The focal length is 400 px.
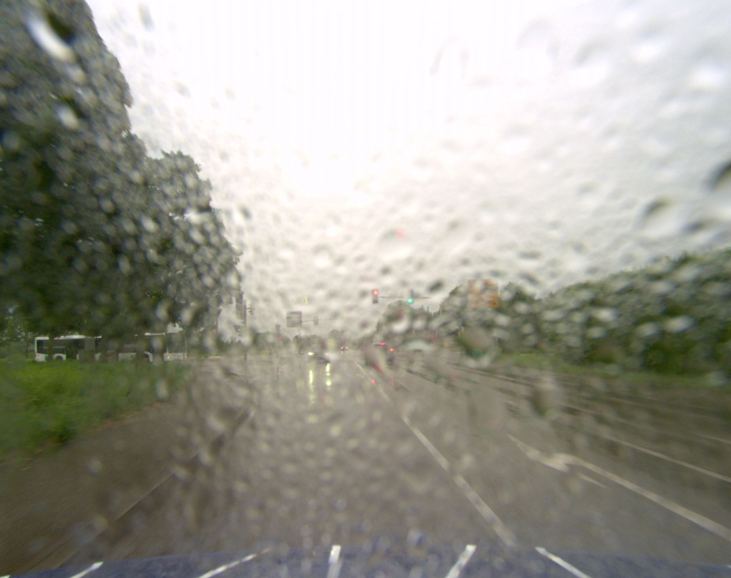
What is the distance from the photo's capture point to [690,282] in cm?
1283

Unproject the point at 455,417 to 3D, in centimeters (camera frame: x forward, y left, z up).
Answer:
(834, -187, -274)

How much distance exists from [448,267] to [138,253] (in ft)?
97.8

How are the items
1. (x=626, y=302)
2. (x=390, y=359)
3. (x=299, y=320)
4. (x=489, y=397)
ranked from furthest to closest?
(x=299, y=320) > (x=390, y=359) > (x=626, y=302) > (x=489, y=397)

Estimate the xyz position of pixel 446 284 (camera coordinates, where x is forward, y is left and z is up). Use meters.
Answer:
(34.97, -6.65, 0.21)

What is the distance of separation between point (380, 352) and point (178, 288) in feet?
48.9

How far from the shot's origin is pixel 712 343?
12.1m

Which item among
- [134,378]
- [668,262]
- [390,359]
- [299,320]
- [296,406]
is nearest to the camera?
[296,406]

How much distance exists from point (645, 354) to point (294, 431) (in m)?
13.7

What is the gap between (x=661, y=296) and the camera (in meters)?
13.9

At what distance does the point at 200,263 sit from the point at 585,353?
17463 mm

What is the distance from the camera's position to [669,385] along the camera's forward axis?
474 inches

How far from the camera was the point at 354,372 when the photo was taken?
2004 centimetres

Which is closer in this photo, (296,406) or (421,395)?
(296,406)

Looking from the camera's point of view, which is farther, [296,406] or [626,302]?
[626,302]

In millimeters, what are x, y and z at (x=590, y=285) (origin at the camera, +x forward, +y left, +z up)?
(18456, -9739, 13)

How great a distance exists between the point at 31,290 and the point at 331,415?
5.79m

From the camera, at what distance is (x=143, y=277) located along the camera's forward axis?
749 centimetres

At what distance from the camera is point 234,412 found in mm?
8396

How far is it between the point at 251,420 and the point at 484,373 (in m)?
14.5

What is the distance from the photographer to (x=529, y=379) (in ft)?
51.2

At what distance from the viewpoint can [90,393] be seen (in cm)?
903

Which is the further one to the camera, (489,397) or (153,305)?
(153,305)
